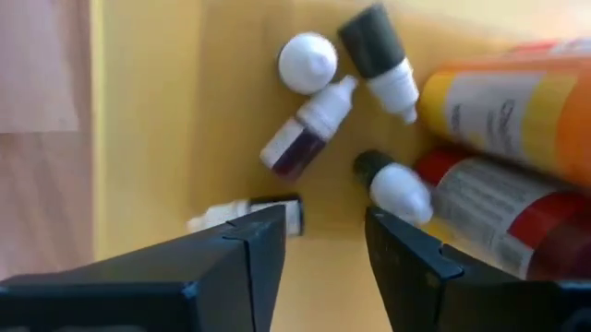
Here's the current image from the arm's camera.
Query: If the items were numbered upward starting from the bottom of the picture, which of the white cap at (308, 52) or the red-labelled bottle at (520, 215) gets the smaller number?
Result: The red-labelled bottle.
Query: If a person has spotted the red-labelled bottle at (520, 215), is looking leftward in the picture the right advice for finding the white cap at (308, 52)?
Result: Yes.
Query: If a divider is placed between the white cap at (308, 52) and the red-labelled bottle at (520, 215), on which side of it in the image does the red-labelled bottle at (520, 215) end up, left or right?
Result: Right.
